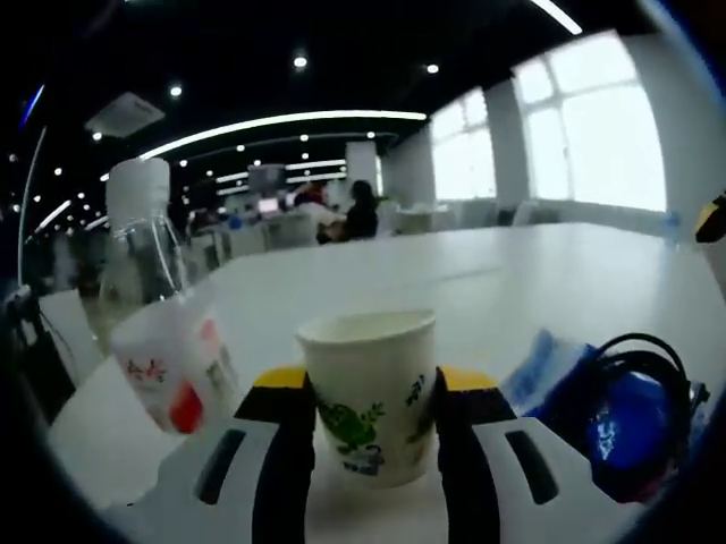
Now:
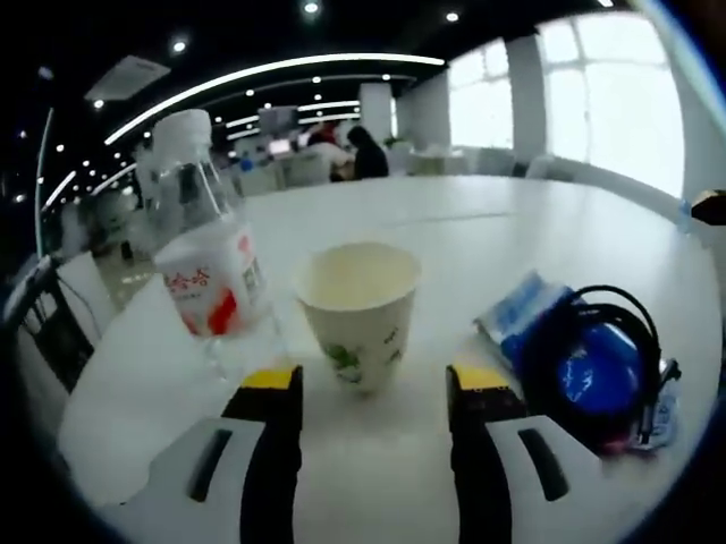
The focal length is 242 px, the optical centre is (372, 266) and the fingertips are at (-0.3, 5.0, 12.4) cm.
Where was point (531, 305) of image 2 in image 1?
[549, 369]
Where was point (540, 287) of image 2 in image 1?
[552, 345]
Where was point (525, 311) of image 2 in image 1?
[543, 377]
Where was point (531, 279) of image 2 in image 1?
[542, 339]
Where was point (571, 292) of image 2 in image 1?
[593, 350]
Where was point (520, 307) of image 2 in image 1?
[536, 374]
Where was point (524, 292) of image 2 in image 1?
[537, 356]
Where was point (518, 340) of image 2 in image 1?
[540, 411]
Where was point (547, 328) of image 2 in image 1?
[570, 391]
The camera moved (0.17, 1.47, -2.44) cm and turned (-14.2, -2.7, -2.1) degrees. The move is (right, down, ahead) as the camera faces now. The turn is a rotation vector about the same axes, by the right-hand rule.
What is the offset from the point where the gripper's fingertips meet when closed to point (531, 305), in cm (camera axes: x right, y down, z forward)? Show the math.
Same point in image 1: (549, 369)
Lens distortion: too large to triangulate
Estimated depth: about 16.9 cm
Right of the camera: about 13.4 cm
Down from the camera: about 3.3 cm
Offset = (right, down, depth) - fingertips = (13.4, 3.3, 16.9) - (-0.3, 5.0, 12.4) = (13.7, -1.7, 4.5) cm
Would the fingertips close on that exact spot? no
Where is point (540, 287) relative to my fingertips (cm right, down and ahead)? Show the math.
Same point in image 1: (552, 345)
Lens distortion: too large to triangulate
Estimated depth: about 19.0 cm
Right of the camera: about 16.1 cm
Down from the camera: about 2.0 cm
Offset = (right, down, depth) - fingertips = (16.1, 2.0, 19.0) - (-0.3, 5.0, 12.4) = (16.4, -3.0, 6.6) cm
Would the fingertips close on that exact spot? no
